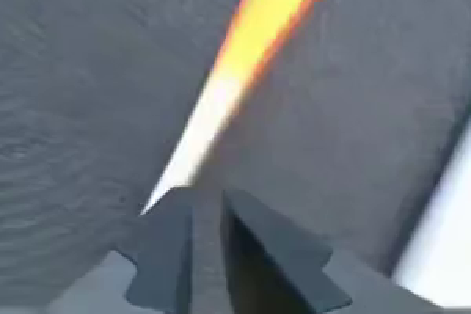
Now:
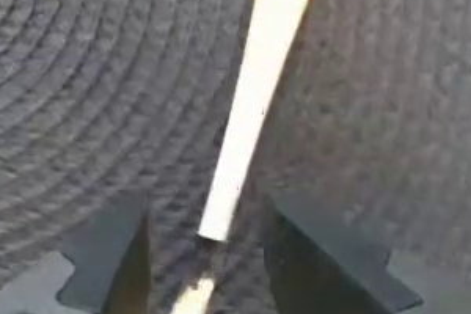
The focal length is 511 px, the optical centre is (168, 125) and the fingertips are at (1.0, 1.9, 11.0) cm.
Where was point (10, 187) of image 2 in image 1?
[6, 167]
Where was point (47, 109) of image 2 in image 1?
[46, 118]
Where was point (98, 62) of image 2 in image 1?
[90, 92]
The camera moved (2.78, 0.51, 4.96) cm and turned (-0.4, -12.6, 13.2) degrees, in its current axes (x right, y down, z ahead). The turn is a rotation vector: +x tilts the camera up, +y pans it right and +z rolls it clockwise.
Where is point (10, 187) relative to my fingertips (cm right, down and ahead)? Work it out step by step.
In image 1: (6, 167)
Lens distortion: small
Without the rotation = (6, 167) rotated by (0.4, 12.6, -13.2) degrees = (135, 184)
Disparity in x = 135 - 10 = 125 px
Pixels from centre = 135 - 168 = -33 px
Depth = (focal length * move right - pixels from centre * move ahead) / disparity = (511 * 2.78 - (-33) * 4.96) / 125 = (1420.58 - (-163.68)) / 125 = 1584.26 / 125 = 12.7 cm
Right of the camera = (x - centre x) * depth / focal length = (10 - 168) * 12.7 / 511 = -3.9 cm
Down from the camera = (y - centre y) * depth / focal length = (187 - 125) * 12.7 / 511 = 1.5 cm
From the fingertips = (right, down, depth) - fingertips = (-3.9, 1.5, 12.7) - (1.0, 1.9, 11.0) = (-4.9, -0.4, 1.7) cm
Would the fingertips close on that exact spot? no
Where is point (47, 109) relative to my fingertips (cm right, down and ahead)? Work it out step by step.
In image 1: (46, 118)
Lens distortion: small
Without the rotation = (46, 118) rotated by (0.4, 12.6, -13.2) degrees = (161, 129)
Disparity in x = 161 - 47 = 114 px
Pixels from centre = 161 - 168 = -7 px
Depth = (focal length * move right - pixels from centre * move ahead) / disparity = (511 * 2.78 - (-7) * 4.96) / 114 = (1420.58 - (-34.72)) / 114 = 1455.3 / 114 = 12.8 cm
Right of the camera = (x - centre x) * depth / focal length = (47 - 168) * 12.8 / 511 = -3.0 cm
Down from the camera = (y - centre y) * depth / focal length = (109 - 125) * 12.8 / 511 = -0.4 cm
From the fingertips = (right, down, depth) - fingertips = (-3.0, -0.4, 12.8) - (1.0, 1.9, 11.0) = (-4.0, -2.3, 1.8) cm
Would the fingertips close on that exact spot? no
